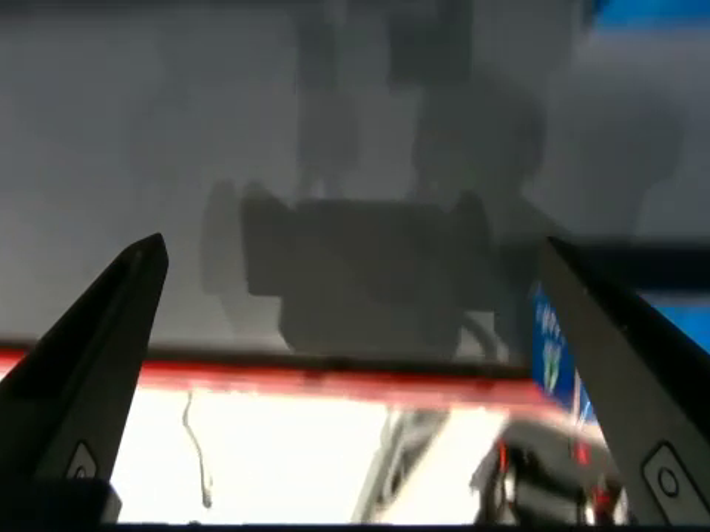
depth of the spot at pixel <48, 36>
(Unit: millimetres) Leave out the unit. 195
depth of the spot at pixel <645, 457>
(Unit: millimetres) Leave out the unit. 91
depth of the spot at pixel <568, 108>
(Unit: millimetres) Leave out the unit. 183
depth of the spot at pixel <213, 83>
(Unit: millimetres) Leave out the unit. 191
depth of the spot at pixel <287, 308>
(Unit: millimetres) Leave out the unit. 189
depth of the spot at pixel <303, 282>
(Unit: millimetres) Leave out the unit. 189
